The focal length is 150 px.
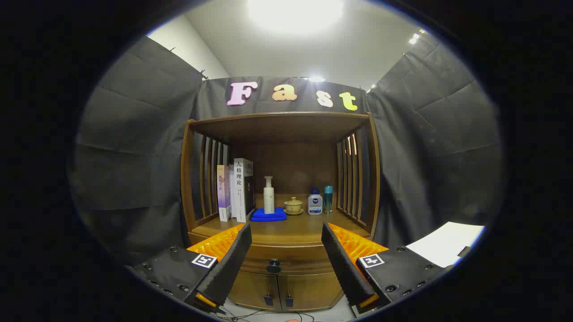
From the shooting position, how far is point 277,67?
7.081 ft

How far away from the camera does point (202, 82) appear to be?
1042 mm

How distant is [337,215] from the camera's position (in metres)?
0.540

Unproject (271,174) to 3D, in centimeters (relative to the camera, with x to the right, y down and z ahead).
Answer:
(-8.6, 3.8, 67.6)

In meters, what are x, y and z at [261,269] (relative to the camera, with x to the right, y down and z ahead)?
(-0.078, 0.319, 0.300)

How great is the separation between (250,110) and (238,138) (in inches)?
28.35

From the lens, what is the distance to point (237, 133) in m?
0.495

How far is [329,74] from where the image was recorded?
2.160 m

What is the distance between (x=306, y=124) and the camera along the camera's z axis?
43.5cm

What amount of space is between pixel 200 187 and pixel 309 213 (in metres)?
0.429

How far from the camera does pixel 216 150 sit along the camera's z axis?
1.789 feet

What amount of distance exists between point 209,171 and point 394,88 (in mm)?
1739

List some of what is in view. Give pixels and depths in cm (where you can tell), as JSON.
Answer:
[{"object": "white sheet", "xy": [445, 243]}, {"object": "small clear bottle", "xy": [315, 202]}, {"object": "white pump bottle", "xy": [268, 195], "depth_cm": 56.3}, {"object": "brown wooden cabinet", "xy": [280, 179], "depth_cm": 67.4}, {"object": "folded blue cloth", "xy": [263, 217], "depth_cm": 50.0}, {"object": "dark round knob", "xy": [274, 267], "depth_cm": 27.5}]

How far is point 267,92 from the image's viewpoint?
1202 millimetres

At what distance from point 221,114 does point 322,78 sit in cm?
216.8

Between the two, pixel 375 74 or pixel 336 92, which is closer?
pixel 336 92

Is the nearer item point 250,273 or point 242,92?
point 250,273

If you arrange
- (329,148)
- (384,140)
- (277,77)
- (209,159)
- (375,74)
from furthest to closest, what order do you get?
1. (375,74)
2. (277,77)
3. (384,140)
4. (329,148)
5. (209,159)
